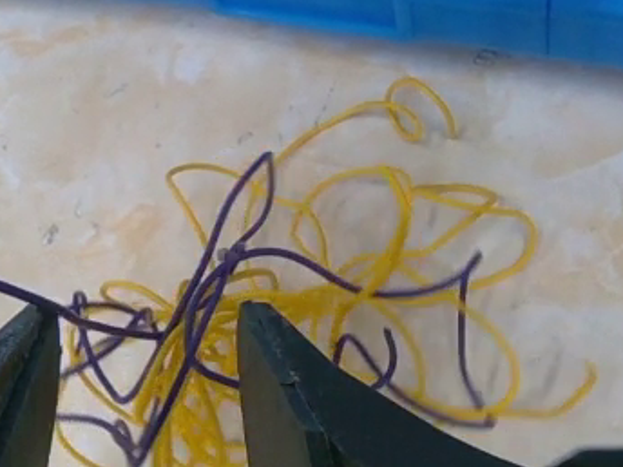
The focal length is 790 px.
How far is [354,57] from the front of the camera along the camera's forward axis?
28.5 centimetres

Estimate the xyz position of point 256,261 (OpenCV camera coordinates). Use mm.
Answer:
(-20, 10, 272)

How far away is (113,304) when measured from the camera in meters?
0.280

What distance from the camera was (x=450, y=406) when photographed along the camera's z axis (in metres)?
0.243

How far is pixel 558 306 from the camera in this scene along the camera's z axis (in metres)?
0.244

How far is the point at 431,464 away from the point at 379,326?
0.582 ft

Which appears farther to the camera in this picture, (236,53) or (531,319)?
(236,53)

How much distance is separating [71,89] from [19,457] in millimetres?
242

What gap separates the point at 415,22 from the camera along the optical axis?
0.243 metres

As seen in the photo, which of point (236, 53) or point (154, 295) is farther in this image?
point (236, 53)

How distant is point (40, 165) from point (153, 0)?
0.082 m

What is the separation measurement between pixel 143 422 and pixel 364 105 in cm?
13.3

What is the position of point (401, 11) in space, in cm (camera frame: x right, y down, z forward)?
(2.6, -6.6, 23.9)

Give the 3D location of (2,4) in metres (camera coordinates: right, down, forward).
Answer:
(-0.142, -0.106, 0.341)

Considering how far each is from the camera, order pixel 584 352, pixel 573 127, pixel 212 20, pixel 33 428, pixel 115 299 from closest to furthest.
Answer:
1. pixel 33 428
2. pixel 584 352
3. pixel 573 127
4. pixel 115 299
5. pixel 212 20

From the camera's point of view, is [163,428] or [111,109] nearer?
[163,428]

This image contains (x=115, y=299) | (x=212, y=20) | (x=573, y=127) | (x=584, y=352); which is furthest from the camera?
(x=212, y=20)

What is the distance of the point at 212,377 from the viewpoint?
25.7cm

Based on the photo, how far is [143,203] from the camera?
29.0 centimetres

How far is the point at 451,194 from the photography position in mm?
262

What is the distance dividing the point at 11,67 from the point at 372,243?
0.180 metres

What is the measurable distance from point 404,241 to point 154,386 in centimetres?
9.7

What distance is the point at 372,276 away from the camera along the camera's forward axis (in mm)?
260
